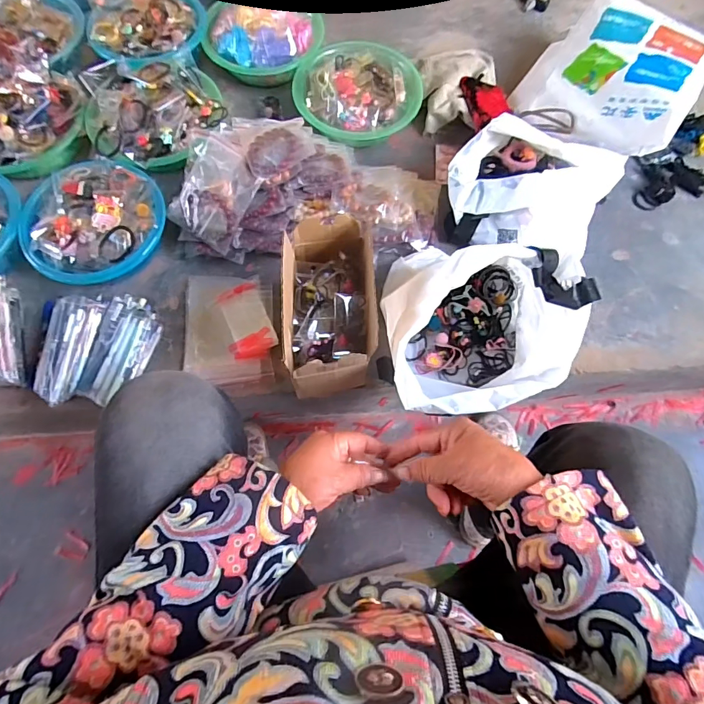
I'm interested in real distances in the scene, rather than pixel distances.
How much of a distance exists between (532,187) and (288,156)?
38.6 centimetres

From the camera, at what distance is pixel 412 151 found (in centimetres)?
84.7

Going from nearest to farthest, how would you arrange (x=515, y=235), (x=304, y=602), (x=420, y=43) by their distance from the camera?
(x=304, y=602), (x=515, y=235), (x=420, y=43)

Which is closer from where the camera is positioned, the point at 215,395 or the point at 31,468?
the point at 215,395

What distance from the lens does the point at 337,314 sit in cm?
58.4

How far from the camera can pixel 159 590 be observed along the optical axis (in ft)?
0.991

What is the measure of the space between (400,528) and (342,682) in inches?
24.02

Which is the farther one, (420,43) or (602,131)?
(420,43)

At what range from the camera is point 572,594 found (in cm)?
31.2

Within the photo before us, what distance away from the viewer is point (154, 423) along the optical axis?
39.6cm

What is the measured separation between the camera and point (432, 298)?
0.560 m

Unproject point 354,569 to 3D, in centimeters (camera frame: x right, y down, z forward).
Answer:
(0.5, 39.0, 77.8)

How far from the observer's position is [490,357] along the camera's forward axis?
2.343ft

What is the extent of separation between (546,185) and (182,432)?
0.639 meters

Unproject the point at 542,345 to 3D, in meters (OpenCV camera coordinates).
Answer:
(0.284, -0.010, 0.647)

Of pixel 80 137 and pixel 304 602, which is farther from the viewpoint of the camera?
pixel 80 137

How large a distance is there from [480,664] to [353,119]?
817 millimetres

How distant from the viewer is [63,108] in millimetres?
765

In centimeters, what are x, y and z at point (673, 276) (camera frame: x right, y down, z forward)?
(57.3, -13.4, 77.5)

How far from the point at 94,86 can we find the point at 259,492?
827 millimetres

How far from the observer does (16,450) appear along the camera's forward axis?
82.5 centimetres

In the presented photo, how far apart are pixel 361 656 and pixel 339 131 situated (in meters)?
0.825

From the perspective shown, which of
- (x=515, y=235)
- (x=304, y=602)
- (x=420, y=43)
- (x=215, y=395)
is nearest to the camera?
(x=304, y=602)
